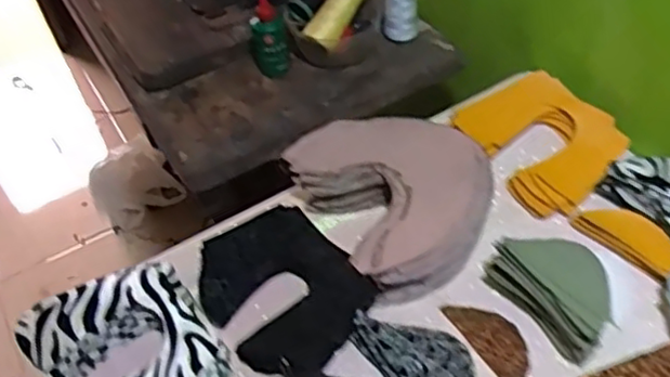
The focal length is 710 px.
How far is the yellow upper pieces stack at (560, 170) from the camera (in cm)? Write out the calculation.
Opposite edges: (501, 87), (592, 192)
Physical size ≈ 15.3 cm
Apparent size = √((592 − 501)² + (192 − 87)²) = 139 px
Distance from the camera = focal length × physical size ÷ apparent size = 710 × 15.3 ÷ 139 = 78.2 cm
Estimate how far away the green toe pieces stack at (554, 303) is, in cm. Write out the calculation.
Opposite edges: (496, 245), (598, 344)
Physical size ≈ 12.7 cm
Apparent size = √((598 − 496)² + (344 − 245)²) = 142 px
Distance from the camera = focal length × physical size ÷ apparent size = 710 × 12.7 ÷ 142 = 63.5 cm
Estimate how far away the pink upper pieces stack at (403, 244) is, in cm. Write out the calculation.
Opposite edges: (282, 158), (489, 158)
Physical size ≈ 21.0 cm
Apparent size = 489 − 282 = 207 px
Distance from the camera = focal length × physical size ÷ apparent size = 710 × 21.0 ÷ 207 = 72.0 cm
